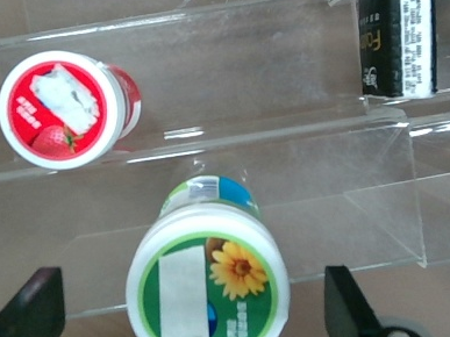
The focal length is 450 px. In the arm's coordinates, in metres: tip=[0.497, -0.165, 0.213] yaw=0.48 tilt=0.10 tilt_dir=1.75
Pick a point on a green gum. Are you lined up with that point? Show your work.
Green gum: at (208, 292)
Where the gripper would land: (195, 271)
Gap right in the picture ≈ 0.004 m
Gap up in the picture ≈ -0.002 m
Picture right, in the arm's axes = (cos(yaw), sin(yaw)) = (cos(0.48), sin(0.48)) = (0.887, 0.462)
Picture up, in the arm's axes = (-sin(yaw), cos(yaw)) = (-0.462, 0.887)
Move = gap right × picture right + gap up × picture up = 0.004 × (0.887, 0.462) + (-0.002) × (-0.462, 0.887) = (0.004, 0.000) m
Target = tip + move = (0.497, -0.165) + (0.004, 0.000) = (0.501, -0.165) m
Length of the move = √(0.004² + 0.000²) = 0.004 m
Lined up (within 0.02 m)? 0.004 < 0.02, so yes
